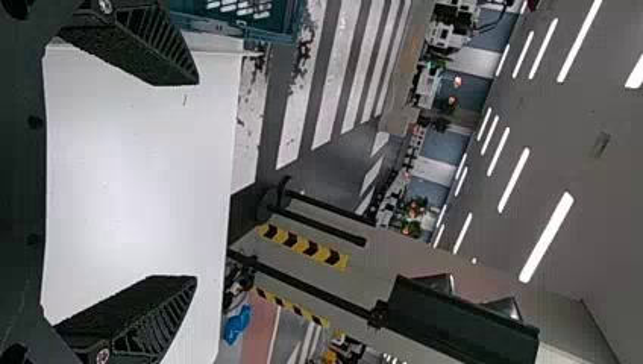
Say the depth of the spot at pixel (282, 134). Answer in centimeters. About 264.1 cm.
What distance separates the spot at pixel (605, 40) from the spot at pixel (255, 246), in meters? About 4.900 m.
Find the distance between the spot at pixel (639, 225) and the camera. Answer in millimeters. About 2406 mm.
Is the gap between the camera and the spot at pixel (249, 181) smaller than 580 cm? Yes.
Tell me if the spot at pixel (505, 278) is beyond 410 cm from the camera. No.
